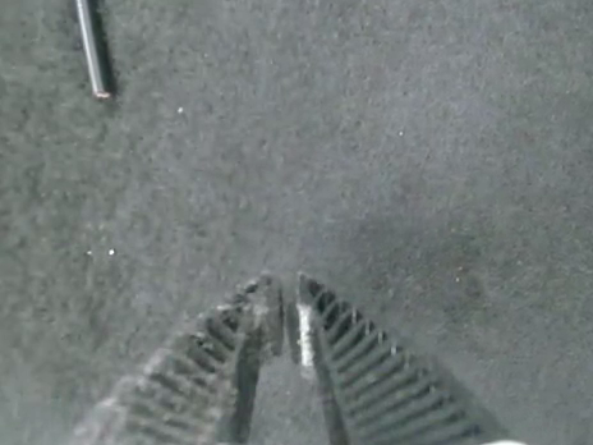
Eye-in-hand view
- Find the depth of the point at (x=335, y=343).
- 4 in
- Which is at a greater distance from the camera, the point at (x=288, y=226) or the point at (x=206, y=329)?
- the point at (x=288, y=226)
- how much behind the point at (x=179, y=395) is the point at (x=206, y=14)
- 2 in
- From the point at (x=288, y=226), how far is the point at (x=206, y=14)?
- 2 in
- I want to know how far the point at (x=336, y=193) is from the camera.
- 6 in
- Now find how far the point at (x=206, y=329) is from the point at (x=345, y=47).
- 3 in
- What distance separates the point at (x=345, y=47) from the camera?
- 6 in
- Give me the direct distance from the point at (x=336, y=193) to the point at (x=335, y=343).
- 2 in
